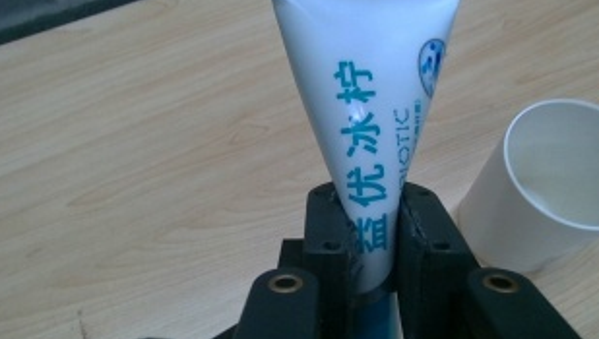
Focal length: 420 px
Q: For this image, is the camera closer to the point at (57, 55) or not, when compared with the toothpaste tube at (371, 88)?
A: no
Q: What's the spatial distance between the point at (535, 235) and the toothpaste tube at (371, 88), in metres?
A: 0.18
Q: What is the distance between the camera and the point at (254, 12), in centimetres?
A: 40
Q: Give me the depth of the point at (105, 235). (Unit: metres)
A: 0.30
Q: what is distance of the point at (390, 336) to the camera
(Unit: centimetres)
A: 10
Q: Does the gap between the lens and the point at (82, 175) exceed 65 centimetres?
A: no
